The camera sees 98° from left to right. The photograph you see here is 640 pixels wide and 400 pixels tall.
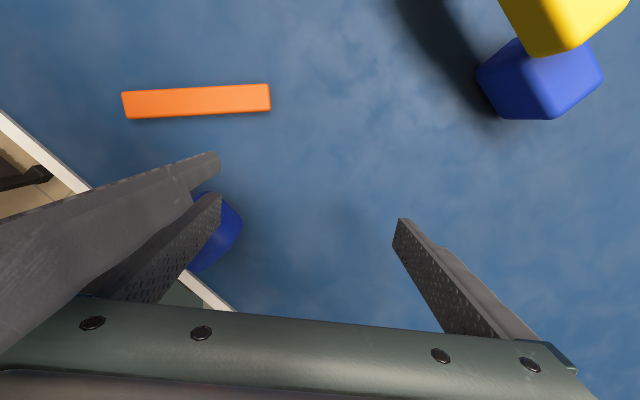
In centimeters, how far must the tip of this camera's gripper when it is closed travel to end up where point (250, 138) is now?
9.7

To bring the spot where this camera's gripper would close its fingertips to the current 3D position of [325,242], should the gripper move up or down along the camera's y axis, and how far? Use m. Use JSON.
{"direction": "down", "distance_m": 0.027}

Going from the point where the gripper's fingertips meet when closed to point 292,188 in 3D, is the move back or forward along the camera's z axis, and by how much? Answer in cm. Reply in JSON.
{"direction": "forward", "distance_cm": 5.5}

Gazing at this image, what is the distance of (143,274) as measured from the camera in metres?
0.10

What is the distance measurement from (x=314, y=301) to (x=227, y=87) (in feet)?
0.73

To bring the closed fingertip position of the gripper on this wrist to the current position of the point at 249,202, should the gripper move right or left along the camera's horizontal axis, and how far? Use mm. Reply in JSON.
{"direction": "left", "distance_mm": 59}

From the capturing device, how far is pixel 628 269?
0.30 meters

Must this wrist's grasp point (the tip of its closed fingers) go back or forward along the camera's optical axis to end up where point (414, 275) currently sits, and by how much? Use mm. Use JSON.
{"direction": "back", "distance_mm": 38}

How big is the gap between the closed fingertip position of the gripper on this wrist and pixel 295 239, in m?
0.07

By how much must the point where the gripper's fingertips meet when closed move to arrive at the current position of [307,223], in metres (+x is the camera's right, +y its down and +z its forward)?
(-0.005, 0.007, 0.065)

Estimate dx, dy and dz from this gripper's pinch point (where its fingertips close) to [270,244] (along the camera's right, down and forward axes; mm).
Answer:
(-42, 29, 70)

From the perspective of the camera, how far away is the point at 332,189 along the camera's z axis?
0.868 ft

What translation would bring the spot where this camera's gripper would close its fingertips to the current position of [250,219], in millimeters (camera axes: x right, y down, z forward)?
(-59, 3, 62)

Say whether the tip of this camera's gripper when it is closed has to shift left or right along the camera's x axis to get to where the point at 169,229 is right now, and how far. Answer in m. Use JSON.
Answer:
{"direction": "left", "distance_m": 0.064}

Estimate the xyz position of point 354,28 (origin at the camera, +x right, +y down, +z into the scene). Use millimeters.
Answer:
(28, -139, 228)

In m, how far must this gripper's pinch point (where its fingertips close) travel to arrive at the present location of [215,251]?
0.08

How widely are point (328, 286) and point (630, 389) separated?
417mm

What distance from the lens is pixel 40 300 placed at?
4.4 cm

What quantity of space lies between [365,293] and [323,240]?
0.252 ft

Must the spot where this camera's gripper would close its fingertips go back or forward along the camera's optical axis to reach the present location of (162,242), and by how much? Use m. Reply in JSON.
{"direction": "back", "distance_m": 0.084}
